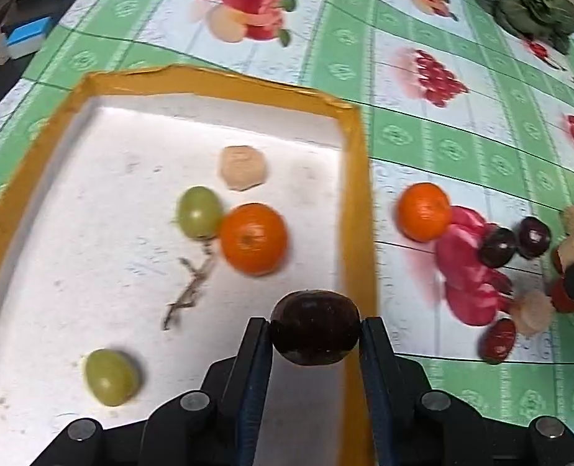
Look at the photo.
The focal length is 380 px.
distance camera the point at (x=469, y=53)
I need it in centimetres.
Approx. 37.8 centimetres.

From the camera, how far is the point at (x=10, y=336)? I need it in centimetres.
Approx. 16.0 centimetres.

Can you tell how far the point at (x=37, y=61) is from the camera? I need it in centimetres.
Approx. 23.4 centimetres.

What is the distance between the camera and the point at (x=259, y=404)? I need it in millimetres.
Approx. 93 millimetres.

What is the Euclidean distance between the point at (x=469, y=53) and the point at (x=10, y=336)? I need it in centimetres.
Approx. 49.9 centimetres.

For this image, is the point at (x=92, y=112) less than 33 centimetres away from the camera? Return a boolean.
True

